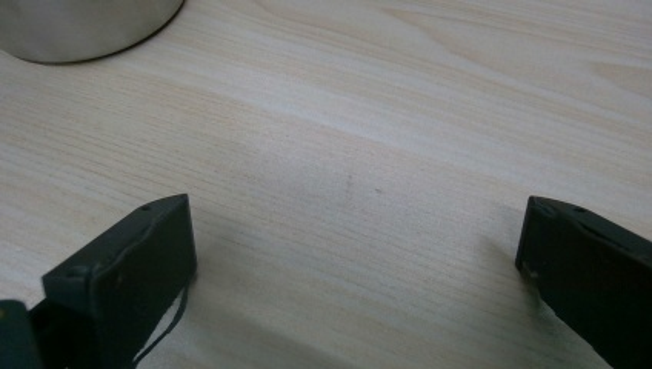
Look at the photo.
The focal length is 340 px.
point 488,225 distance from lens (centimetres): 11
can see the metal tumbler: yes
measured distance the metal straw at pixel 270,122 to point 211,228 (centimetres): no metal straw in this image
